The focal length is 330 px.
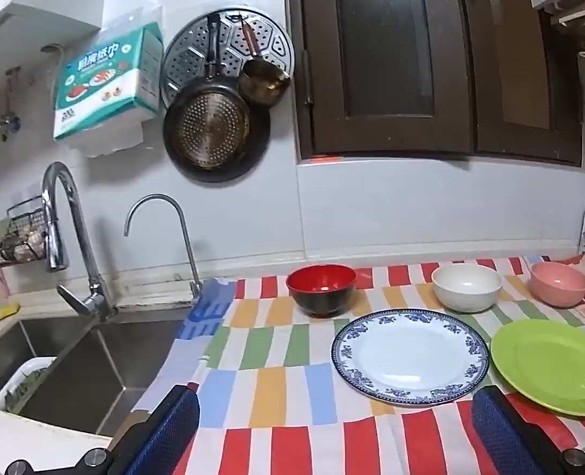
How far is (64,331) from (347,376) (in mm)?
809

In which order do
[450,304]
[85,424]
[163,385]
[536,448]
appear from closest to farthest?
[536,448] → [163,385] → [450,304] → [85,424]

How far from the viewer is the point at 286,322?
0.526 m

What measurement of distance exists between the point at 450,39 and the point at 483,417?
2.175 ft

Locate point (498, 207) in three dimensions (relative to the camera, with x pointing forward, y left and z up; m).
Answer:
(0.622, -0.443, 0.083)

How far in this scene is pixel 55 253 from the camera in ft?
1.426

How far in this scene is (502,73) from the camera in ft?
1.956

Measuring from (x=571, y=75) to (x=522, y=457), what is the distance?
0.964 meters

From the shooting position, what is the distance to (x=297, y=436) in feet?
0.968

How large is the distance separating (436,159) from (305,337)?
0.437m

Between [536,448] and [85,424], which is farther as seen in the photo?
[85,424]

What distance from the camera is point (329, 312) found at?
1.759ft

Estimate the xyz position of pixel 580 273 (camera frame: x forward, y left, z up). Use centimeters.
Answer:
(44.6, -54.1, -4.3)

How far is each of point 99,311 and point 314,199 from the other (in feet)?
1.780

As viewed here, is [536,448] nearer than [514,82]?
Yes

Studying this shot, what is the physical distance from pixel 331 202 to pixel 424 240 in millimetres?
214

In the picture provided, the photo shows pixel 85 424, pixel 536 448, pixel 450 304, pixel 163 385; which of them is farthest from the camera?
pixel 85 424

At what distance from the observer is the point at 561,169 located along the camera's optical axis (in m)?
0.576

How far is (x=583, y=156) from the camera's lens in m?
0.603

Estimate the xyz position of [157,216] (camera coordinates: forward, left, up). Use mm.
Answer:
(698, 302, 56)

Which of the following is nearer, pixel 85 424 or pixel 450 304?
pixel 450 304

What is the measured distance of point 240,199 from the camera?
672 millimetres

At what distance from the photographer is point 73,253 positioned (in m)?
0.747
